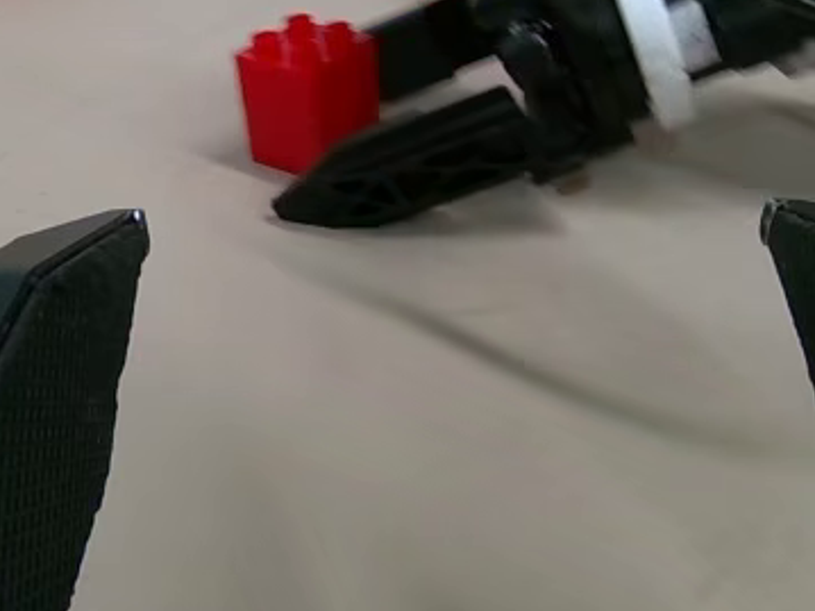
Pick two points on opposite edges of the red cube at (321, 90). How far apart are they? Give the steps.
Real size ~ 4.1 cm
Edge pixels: (240, 102), (377, 82)
Apparent size = sqrt((377 - 240)**2 + (102 - 82)**2) = 138 px
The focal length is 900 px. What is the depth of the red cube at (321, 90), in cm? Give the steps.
Depth = focal length * real size / apparent size = 900 * 4.1 / 138 = 26.7 cm
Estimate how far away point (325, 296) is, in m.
0.223
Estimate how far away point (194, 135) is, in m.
0.305
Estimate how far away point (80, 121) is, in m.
0.323
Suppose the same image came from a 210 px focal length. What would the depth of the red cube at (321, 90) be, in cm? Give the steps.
Depth = focal length * real size / apparent size = 210 * 4.1 / 138 = 6.2 cm
